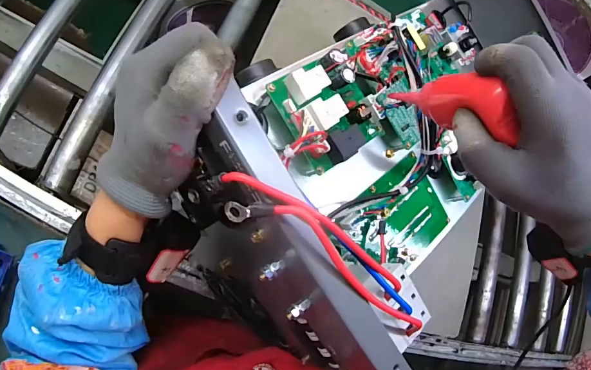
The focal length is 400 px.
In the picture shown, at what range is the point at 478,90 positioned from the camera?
0.22 meters

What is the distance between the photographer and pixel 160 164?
0.688ft

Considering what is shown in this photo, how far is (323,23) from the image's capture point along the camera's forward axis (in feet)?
2.36

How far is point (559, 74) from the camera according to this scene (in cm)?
18.2

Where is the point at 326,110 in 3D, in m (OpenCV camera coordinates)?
(0.026, -0.064, 0.335)

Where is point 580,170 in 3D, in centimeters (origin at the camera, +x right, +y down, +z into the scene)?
(16.6, -0.1, 18.8)

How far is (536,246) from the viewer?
269 millimetres

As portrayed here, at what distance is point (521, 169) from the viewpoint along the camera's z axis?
202 mm

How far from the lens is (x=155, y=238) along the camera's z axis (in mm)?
283

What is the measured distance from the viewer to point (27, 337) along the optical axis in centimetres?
22.1

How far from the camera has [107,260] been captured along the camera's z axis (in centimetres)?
24.7

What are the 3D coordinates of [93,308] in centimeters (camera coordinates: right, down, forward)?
(-13.7, 9.1, 24.0)
